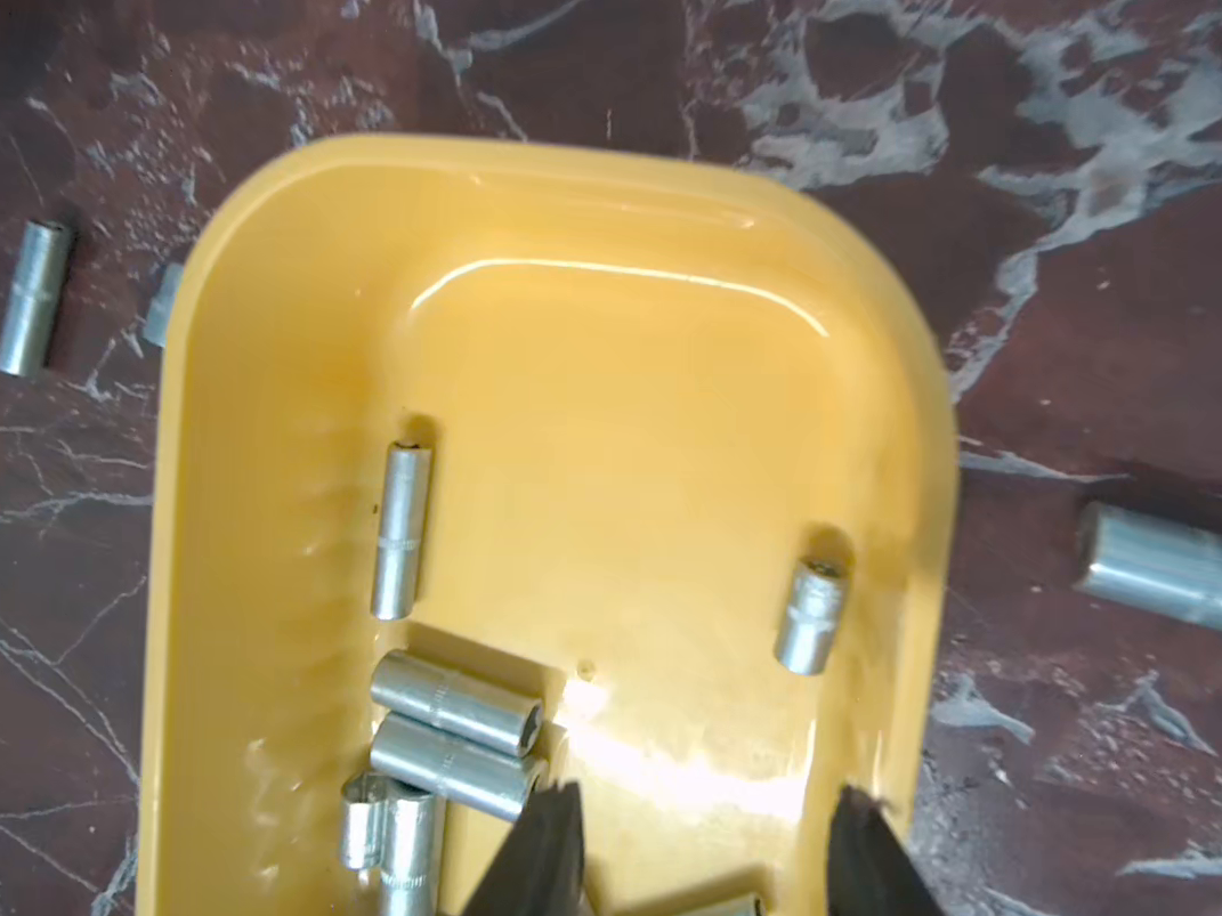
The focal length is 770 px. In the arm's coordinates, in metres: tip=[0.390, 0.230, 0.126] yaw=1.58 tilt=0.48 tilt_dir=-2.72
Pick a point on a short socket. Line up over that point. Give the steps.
Short socket: at (816, 589)
Where the gripper would land: (781, 590)
Gap right in the image: about 0.009 m
Gap up in the image: about 0.002 m
Image right, in the arm's axes = (cos(yaw), sin(yaw)) = (cos(1.58), sin(1.58)) = (-0.009, 1.000)
Image up, in the arm's axes = (-sin(yaw), cos(yaw)) = (-1.000, -0.009)
Move = gap right * image right + gap up * image up = 0.009 * (-0.009, 1.000) + 0.002 * (-1.000, -0.009) = (-0.002, 0.009) m
New position = tip + move = (0.390, 0.230) + (-0.002, 0.009) = (0.388, 0.239) m
Distance to move = sqrt((-0.002)^2 + 0.009^2) = 0.009 m
Lined up before the move (within 0.02 m)? 0.009 < 0.02, so yes
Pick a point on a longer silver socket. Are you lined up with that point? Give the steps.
Longer silver socket: at (1188, 575)
Where the gripper would land: (781, 590)
Gap right in the image: about 0.089 m
Gap up in the image: about 0.011 m
Image right, in the arm's axes = (cos(yaw), sin(yaw)) = (cos(1.58), sin(1.58)) = (-0.009, 1.000)
Image up, in the arm's axes = (-sin(yaw), cos(yaw)) = (-1.000, -0.009)
Move = gap right * image right + gap up * image up = 0.089 * (-0.009, 1.000) + 0.011 * (-1.000, -0.009) = (-0.012, 0.089) m
New position = tip + move = (0.390, 0.230) + (-0.012, 0.089) = (0.378, 0.319) m
Distance to move = sqrt((-0.012)^2 + 0.089^2) = 0.090 m
Lined up (within 0.02 m)? 0.090 >= 0.02, so no
